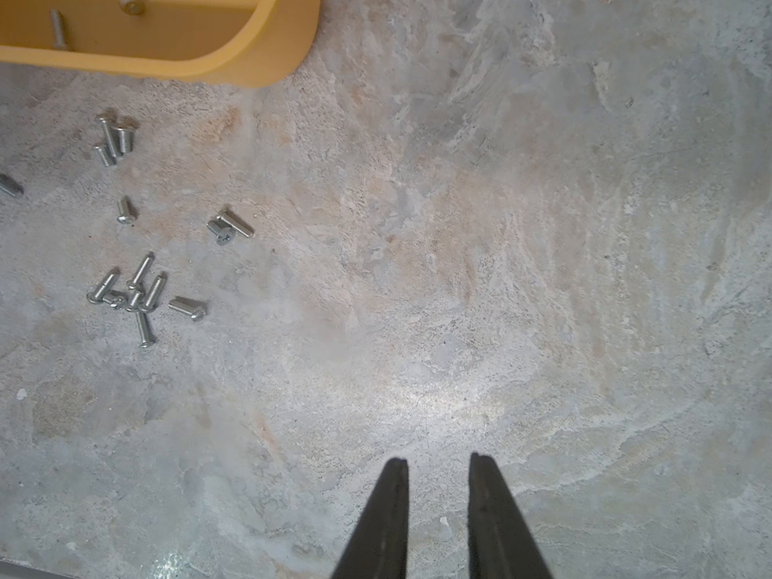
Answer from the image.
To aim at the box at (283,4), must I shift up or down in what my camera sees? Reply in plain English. It has to go up to point at the box at (283,4).
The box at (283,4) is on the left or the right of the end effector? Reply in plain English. Hmm, left.
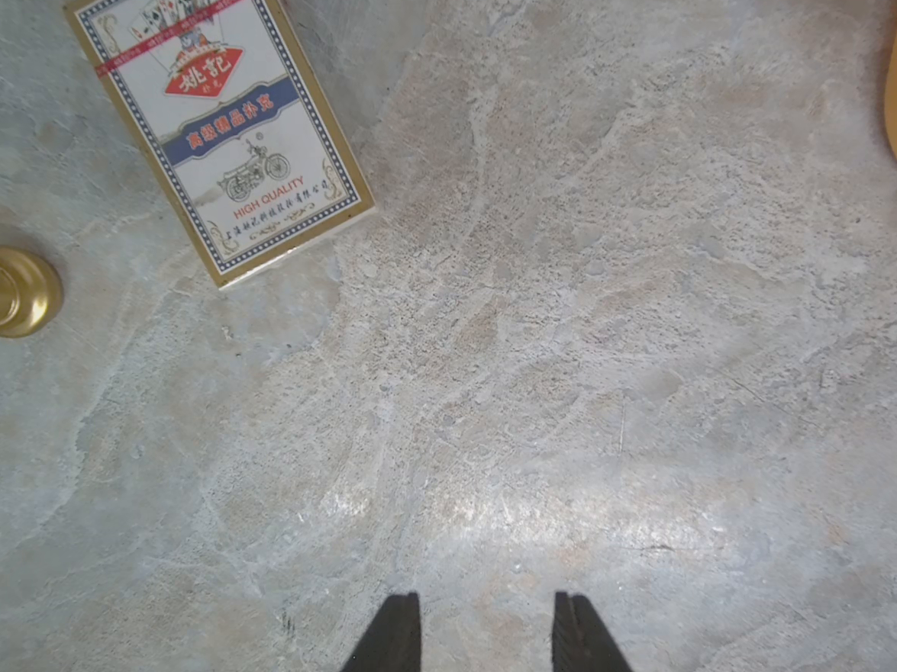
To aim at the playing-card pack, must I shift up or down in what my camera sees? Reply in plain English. It has to go up to point at the playing-card pack.
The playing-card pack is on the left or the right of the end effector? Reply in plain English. Hmm, left.
